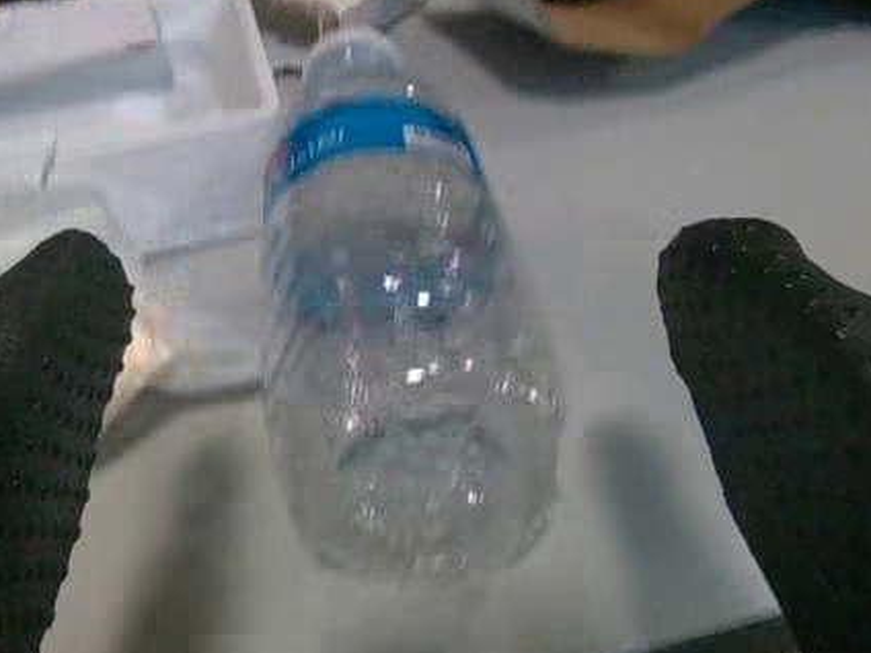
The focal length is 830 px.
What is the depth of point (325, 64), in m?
0.23
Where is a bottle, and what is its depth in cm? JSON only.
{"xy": [393, 313], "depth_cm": 13.4}
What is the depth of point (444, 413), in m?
0.12
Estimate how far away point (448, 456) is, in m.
0.13
